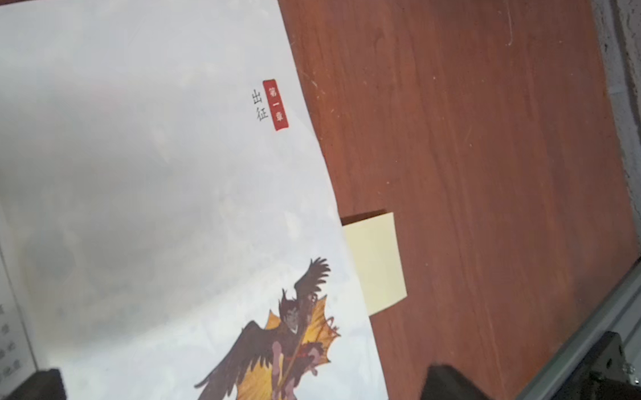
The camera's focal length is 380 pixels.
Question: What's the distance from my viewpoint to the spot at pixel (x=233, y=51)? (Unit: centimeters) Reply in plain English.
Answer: The distance between the lens and the spot at pixel (x=233, y=51) is 18.0 cm.

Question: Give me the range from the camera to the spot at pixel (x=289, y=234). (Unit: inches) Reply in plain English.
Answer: The spot at pixel (x=289, y=234) appears at a camera distance of 8.0 in.

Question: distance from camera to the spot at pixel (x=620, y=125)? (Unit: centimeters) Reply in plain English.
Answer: Relative to the camera, the spot at pixel (x=620, y=125) sits at a depth of 58.7 cm.

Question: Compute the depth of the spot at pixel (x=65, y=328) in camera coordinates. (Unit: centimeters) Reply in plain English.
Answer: The camera sees the spot at pixel (x=65, y=328) at a depth of 13.2 cm.

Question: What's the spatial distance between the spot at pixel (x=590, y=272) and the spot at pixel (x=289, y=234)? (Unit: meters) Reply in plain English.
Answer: The estimated distance from the spot at pixel (x=289, y=234) to the spot at pixel (x=590, y=272) is 0.421 m.

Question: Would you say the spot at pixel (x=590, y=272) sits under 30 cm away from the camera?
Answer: no

